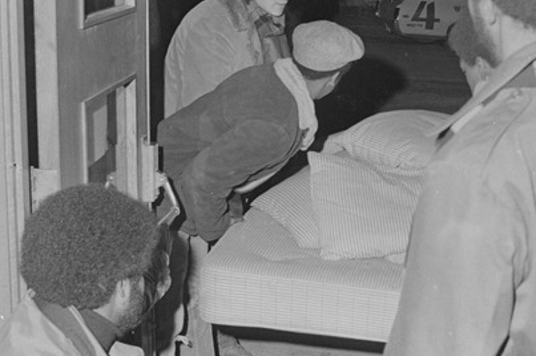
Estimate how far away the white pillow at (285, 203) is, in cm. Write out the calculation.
Endpoints: (305, 165), (305, 250)
Physical span ~ 20.8 cm
Span in the image = 250 - 165 = 85 px
Focal length ~ 1050 px
Distance = focal length * physical span / span in the image = 1050 * 20.8 / 85 = 256.9 cm
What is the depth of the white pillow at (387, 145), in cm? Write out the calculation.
Endpoints: (327, 138), (434, 153)
Physical span ~ 26.4 cm
Span in the image = sqrt((434 - 327)**2 + (153 - 138)**2) = 108 px
Distance = focal length * physical span / span in the image = 1050 * 26.4 / 108 = 256.7 cm
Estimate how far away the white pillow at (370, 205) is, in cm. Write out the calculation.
Endpoints: (310, 192), (418, 192)
Physical span ~ 25.7 cm
Span in the image = 418 - 310 = 108 px
Distance = focal length * physical span / span in the image = 1050 * 25.7 / 108 = 249.9 cm
